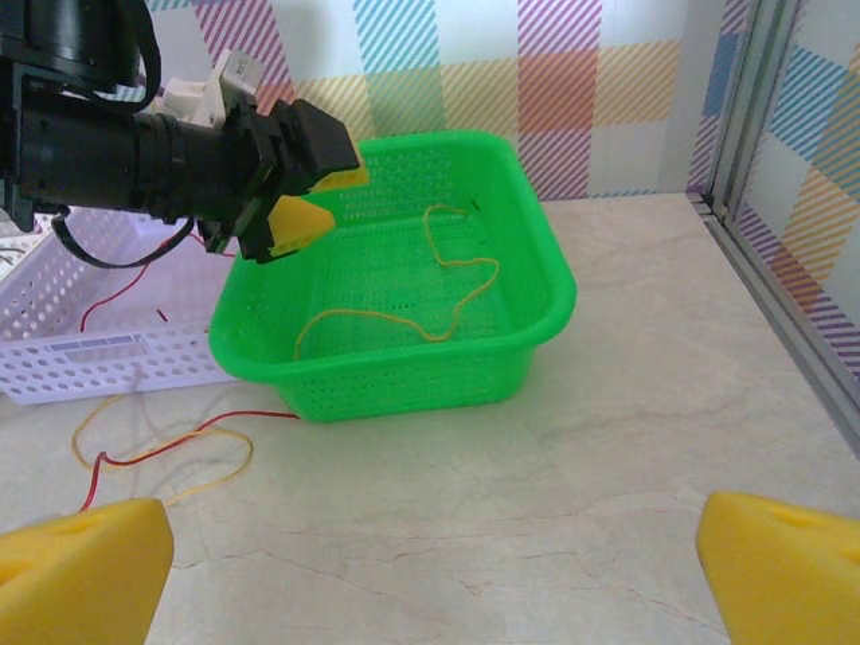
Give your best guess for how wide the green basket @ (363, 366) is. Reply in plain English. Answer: The green basket @ (363, 366): about 26 cm.
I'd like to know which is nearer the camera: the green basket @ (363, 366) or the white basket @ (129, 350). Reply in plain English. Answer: The green basket is nearer the lens.
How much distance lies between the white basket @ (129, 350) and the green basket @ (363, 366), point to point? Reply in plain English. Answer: Around 22 cm.
